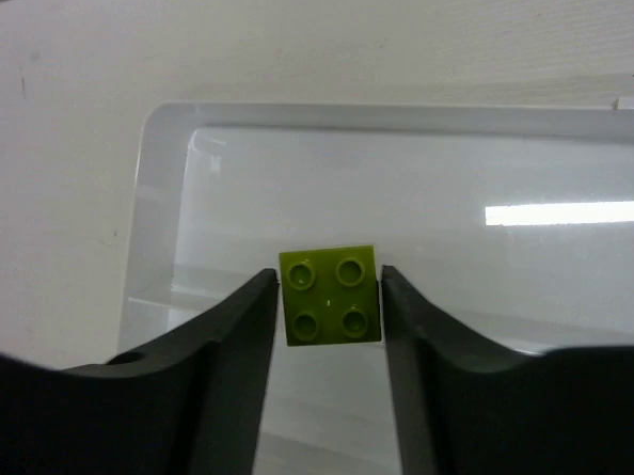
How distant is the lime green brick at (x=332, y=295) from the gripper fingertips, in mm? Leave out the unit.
12
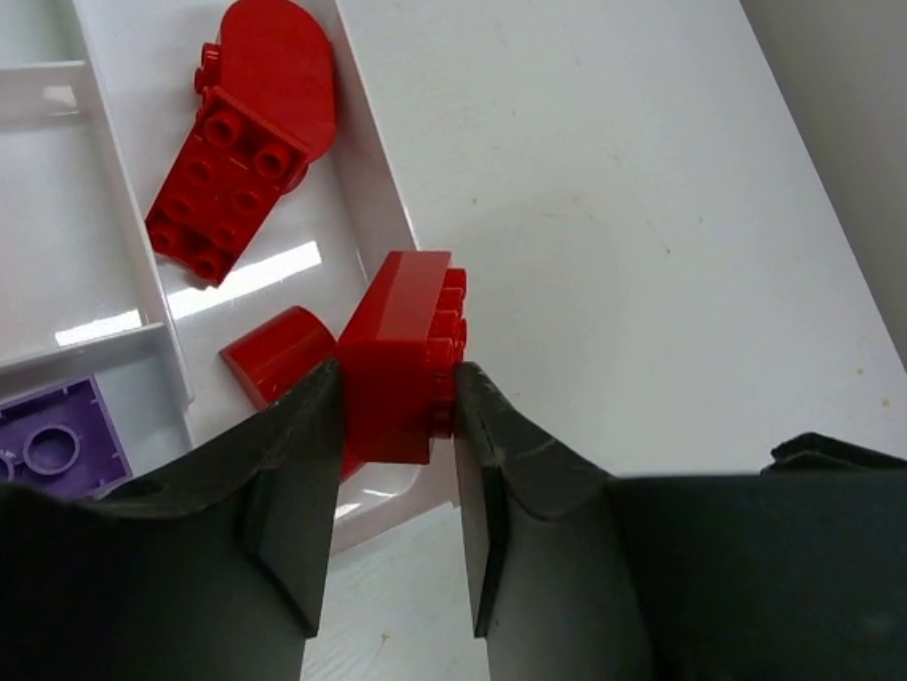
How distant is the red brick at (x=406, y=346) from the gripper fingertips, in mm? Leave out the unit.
17
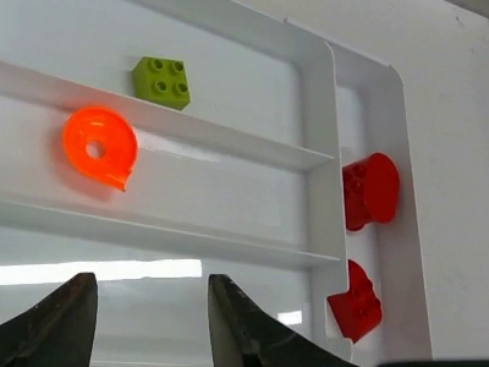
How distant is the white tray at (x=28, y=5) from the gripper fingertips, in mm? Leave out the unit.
246
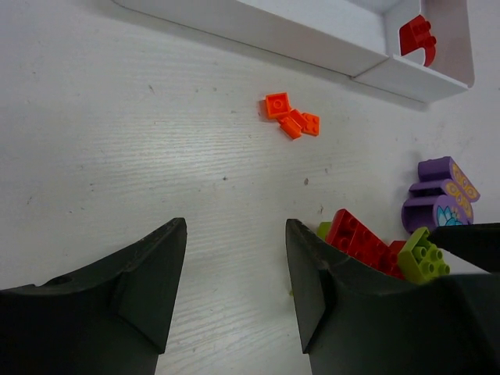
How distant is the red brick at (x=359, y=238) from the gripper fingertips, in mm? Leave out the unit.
101
